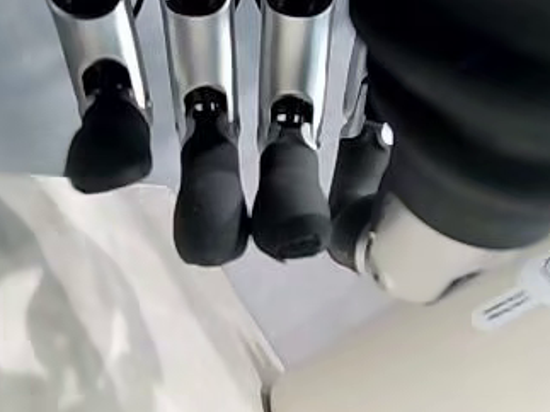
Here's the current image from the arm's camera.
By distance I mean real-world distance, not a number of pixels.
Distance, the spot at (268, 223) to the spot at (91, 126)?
~4.6 cm
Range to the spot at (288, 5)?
~11.8 cm
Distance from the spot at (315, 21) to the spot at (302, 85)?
~1.8 cm
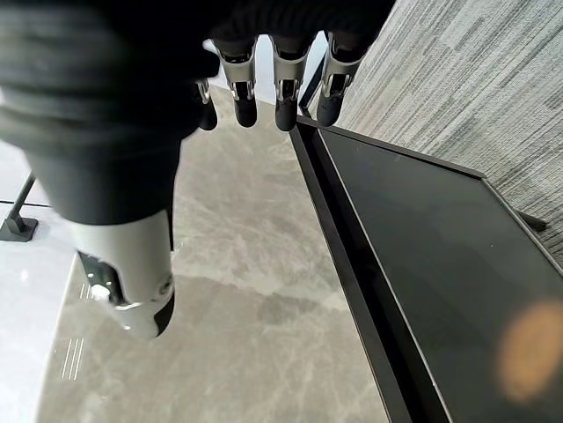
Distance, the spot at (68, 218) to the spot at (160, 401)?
~7.9 cm
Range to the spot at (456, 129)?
~77.8 cm
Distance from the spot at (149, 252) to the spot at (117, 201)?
~2.2 cm
